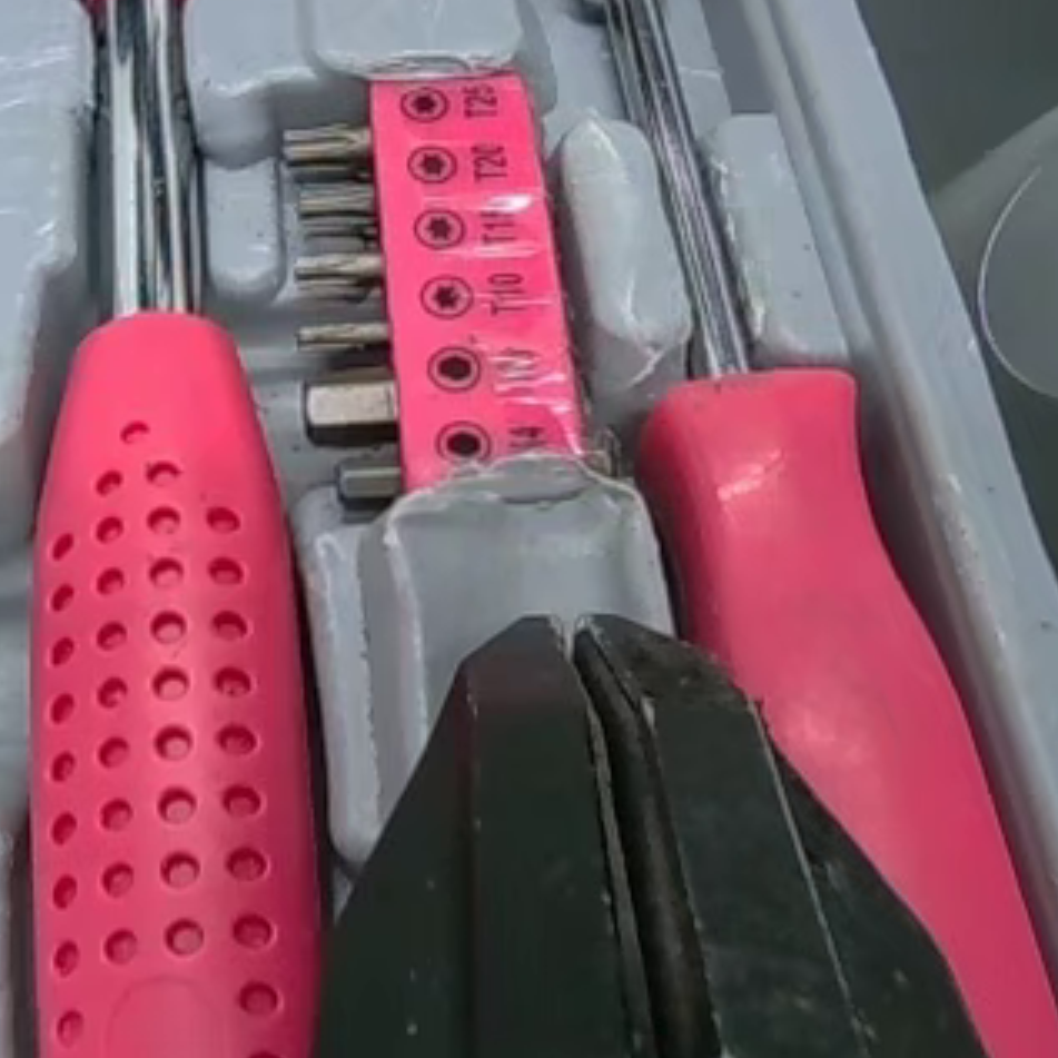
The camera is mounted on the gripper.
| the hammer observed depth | 98 millimetres |
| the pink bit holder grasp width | 16 millimetres |
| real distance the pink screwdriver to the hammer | 50 millimetres |
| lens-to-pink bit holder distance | 120 millimetres |
